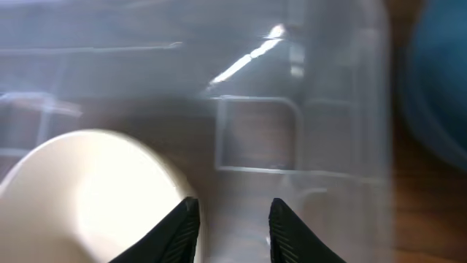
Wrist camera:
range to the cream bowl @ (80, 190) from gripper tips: 19.7 centimeters.
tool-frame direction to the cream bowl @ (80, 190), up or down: Down.
